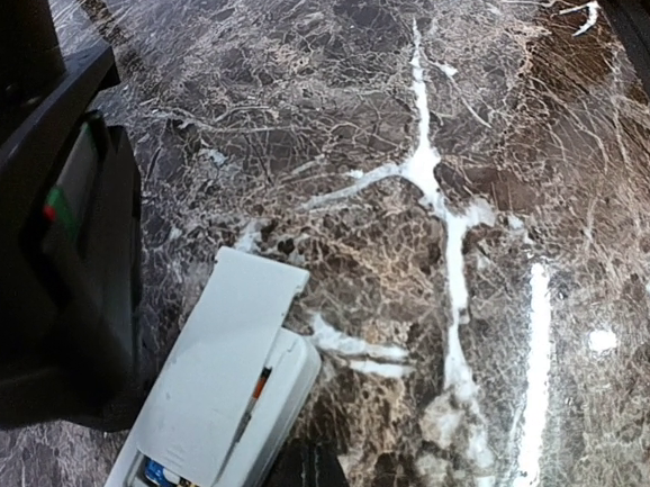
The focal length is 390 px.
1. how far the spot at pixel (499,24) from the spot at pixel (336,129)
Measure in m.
0.112
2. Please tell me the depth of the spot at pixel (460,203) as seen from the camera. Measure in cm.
12.3
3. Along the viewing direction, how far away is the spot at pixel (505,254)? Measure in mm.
112
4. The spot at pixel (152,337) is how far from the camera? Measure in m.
0.121
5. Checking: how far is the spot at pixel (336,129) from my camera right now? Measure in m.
0.148
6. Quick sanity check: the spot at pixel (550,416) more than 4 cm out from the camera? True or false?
true
